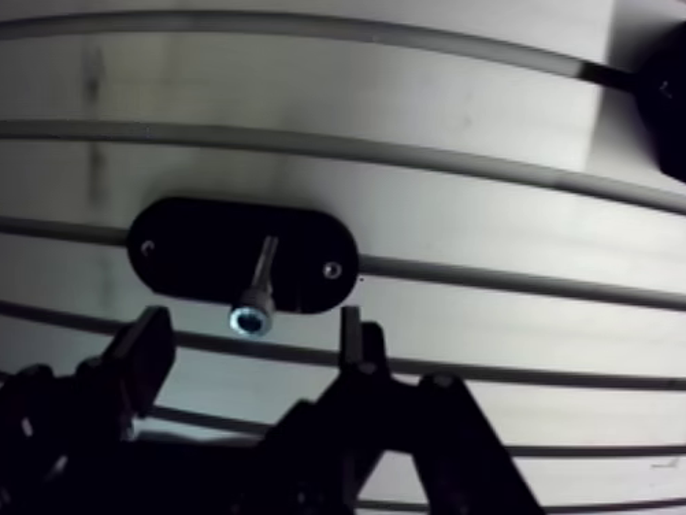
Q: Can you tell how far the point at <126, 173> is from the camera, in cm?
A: Approximately 22.2 cm
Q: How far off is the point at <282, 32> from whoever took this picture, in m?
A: Approximately 0.204 m
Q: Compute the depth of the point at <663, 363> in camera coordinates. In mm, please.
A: Approximately 244 mm
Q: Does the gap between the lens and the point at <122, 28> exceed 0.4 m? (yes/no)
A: No
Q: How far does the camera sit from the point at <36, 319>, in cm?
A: Approximately 25.4 cm
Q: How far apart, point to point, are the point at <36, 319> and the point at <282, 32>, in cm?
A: Approximately 19.9 cm
